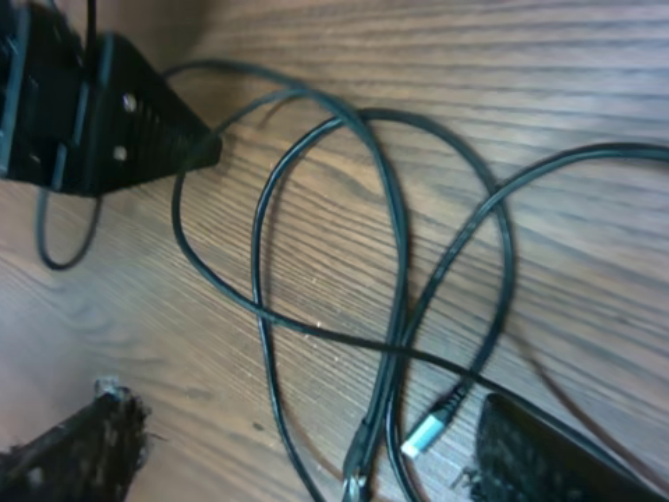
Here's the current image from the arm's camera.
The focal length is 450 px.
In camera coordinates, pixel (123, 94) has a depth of 18.3 cm.
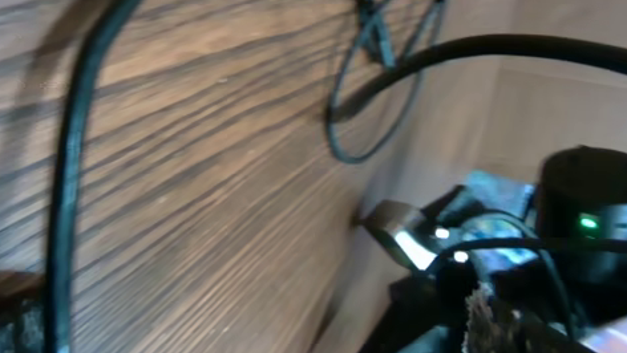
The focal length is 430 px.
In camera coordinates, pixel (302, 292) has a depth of 23.2 cm.
